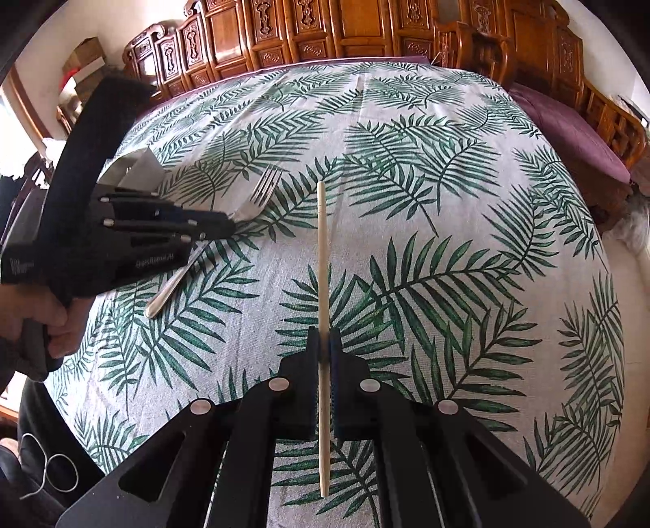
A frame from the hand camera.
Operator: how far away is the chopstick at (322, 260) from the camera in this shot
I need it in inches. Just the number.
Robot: 6
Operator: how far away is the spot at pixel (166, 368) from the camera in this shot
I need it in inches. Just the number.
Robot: 6
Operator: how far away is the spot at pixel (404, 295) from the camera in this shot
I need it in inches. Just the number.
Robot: 6
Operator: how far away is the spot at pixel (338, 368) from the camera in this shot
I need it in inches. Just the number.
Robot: 4
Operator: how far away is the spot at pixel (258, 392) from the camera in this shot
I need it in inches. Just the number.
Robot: 3
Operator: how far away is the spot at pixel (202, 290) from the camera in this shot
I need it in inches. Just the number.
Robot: 7
